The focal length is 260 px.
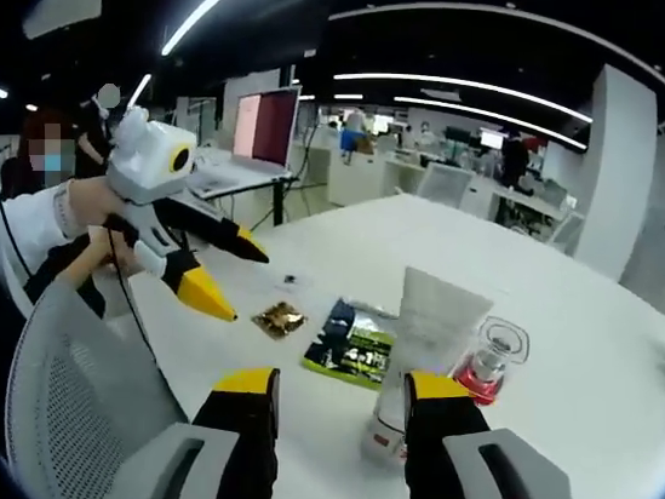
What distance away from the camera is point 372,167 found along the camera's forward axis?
104.36 inches

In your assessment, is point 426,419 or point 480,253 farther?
point 480,253

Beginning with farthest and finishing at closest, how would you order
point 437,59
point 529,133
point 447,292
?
point 529,133, point 437,59, point 447,292

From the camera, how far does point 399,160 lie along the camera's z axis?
2.582m

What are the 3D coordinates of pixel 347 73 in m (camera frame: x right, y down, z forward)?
(0.265, -3.508, 4.214)

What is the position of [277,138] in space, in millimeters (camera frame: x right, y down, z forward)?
(-151, -306, 649)

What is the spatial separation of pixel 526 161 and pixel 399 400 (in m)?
4.224

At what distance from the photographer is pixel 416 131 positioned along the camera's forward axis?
177.38 inches

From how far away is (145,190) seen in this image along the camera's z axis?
16.8 centimetres

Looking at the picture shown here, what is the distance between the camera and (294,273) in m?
0.488

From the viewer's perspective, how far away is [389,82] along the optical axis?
4270 millimetres

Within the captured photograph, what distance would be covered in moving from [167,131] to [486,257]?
2.480ft

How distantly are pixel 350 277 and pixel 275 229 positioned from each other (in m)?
0.279

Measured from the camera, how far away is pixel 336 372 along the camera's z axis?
0.945 ft

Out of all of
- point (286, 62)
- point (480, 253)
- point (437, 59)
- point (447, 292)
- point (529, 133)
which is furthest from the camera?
point (529, 133)

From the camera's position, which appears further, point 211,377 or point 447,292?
point 211,377

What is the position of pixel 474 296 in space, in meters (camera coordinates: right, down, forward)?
(0.085, 0.028, 0.135)

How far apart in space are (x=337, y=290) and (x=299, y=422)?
0.842ft

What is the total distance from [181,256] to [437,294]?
0.629 ft

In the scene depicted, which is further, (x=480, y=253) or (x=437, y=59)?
(x=437, y=59)

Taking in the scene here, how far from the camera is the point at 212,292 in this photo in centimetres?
17.4

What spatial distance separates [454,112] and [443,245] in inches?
192.45

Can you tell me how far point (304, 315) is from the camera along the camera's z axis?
0.383 metres
